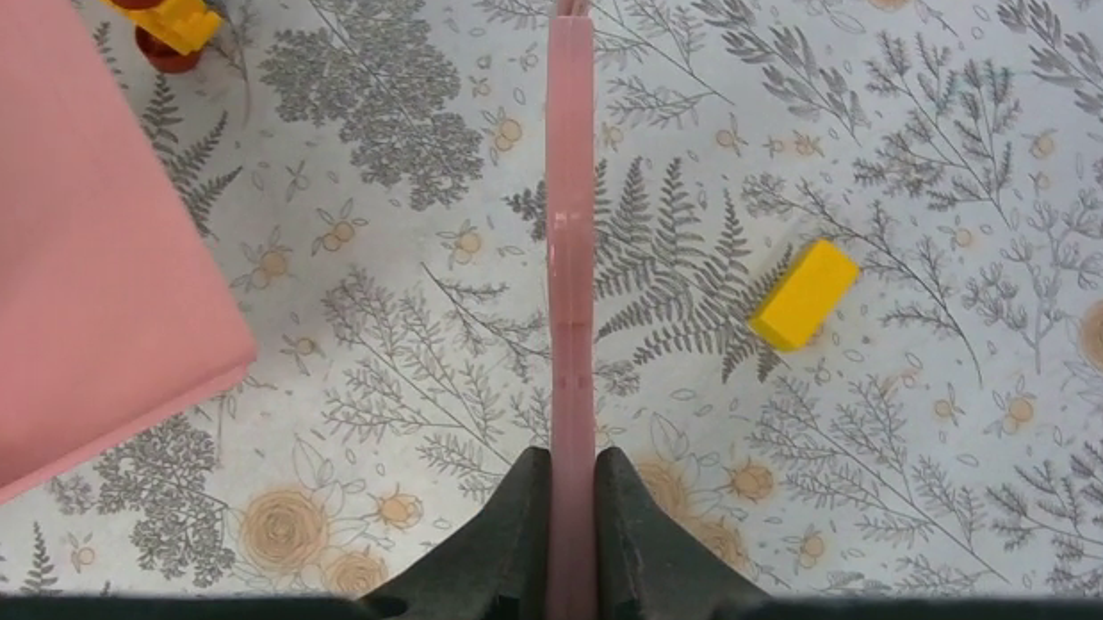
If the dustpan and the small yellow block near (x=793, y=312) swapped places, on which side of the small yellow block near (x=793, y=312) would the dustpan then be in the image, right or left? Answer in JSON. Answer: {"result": "right"}
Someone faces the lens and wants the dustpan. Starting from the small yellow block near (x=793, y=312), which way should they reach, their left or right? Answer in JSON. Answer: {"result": "right"}
